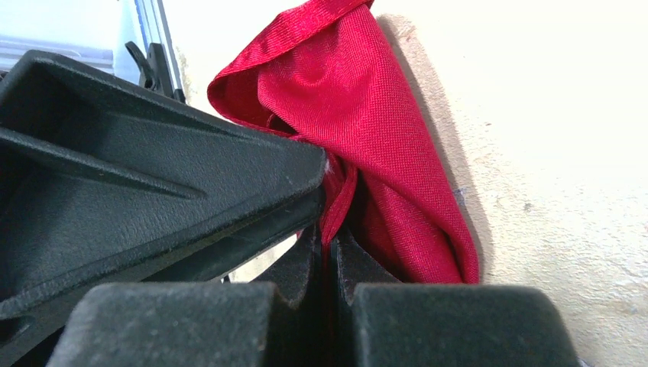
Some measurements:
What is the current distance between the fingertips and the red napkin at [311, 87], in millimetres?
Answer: 63 mm.
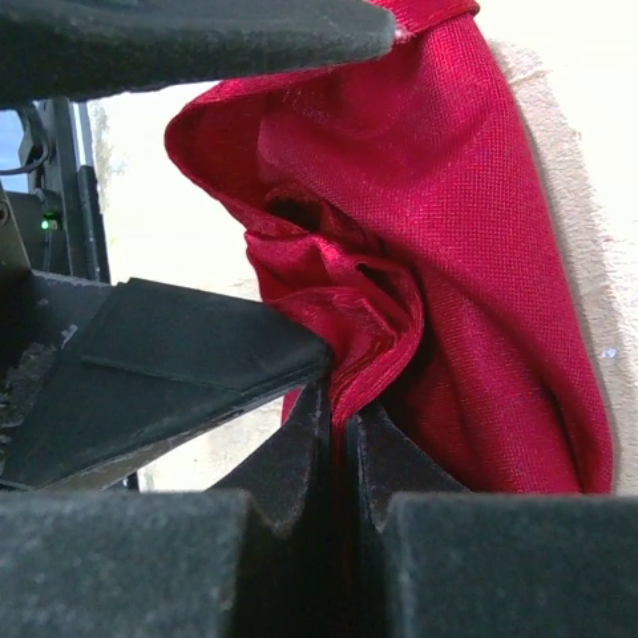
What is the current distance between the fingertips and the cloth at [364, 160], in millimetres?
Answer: 65 mm.
